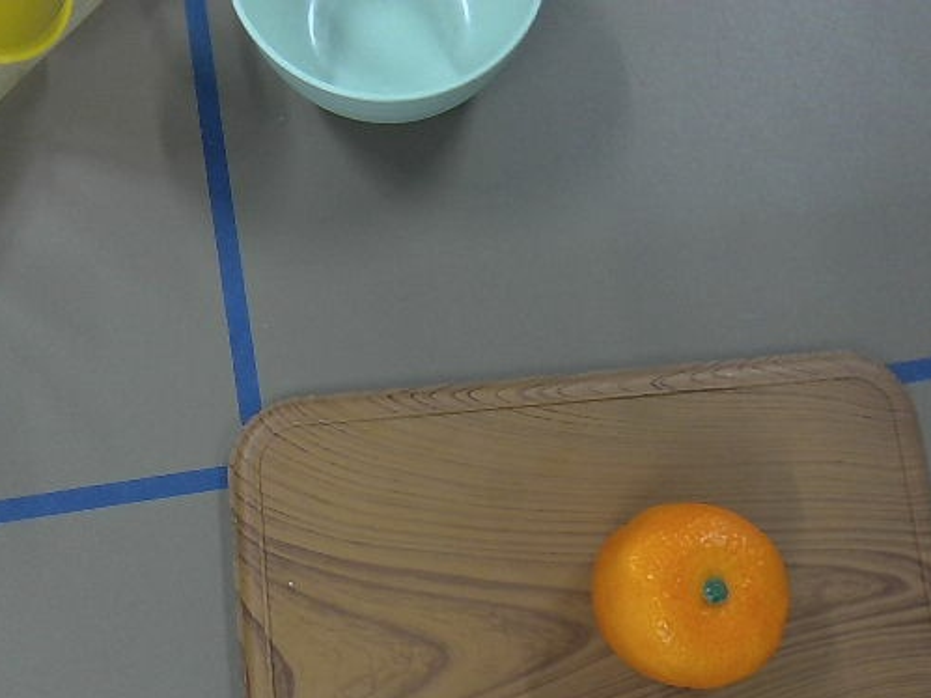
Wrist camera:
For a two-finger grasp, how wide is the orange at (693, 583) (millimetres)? approximately 71 millimetres
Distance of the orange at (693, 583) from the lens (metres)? approximately 0.316 metres
